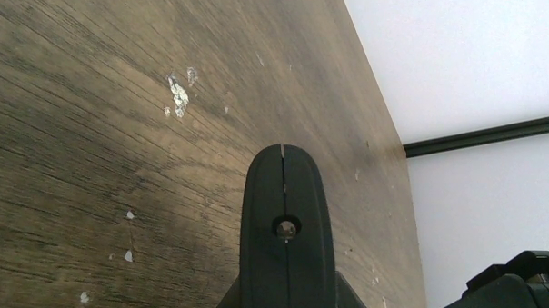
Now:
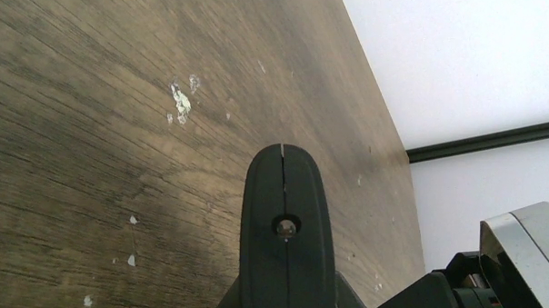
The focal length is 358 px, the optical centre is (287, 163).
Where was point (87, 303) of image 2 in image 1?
[84, 300]
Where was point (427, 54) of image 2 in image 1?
[425, 48]
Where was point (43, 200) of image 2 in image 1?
[37, 195]
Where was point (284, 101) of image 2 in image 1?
[282, 94]
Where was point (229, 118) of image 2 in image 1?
[227, 112]
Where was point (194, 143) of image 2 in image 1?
[191, 136]
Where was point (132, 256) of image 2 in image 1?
[129, 252]
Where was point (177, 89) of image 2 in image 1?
[175, 82]
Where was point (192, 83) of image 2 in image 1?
[189, 75]
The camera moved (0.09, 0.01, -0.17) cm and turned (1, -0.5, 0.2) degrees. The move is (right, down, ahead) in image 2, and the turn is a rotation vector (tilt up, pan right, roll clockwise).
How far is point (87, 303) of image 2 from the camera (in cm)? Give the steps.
Same point in image 1: (84, 300)
Lens distortion: small
With the camera's turn undone = (84, 300) rotated by (-1, 0.5, -0.2) degrees = (87, 307)
Shift in y = 307 - 303 = 4 px, too small to triangulate
Depth ≈ 9.0 cm
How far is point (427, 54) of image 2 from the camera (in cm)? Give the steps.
Same point in image 1: (425, 48)
Lens distortion: small
With the camera's turn undone = (425, 48) rotated by (-1, 0.5, -0.2) degrees = (427, 54)
Shift in x = 427 - 427 = 0 px, too small to triangulate
Depth ≈ 65.3 cm
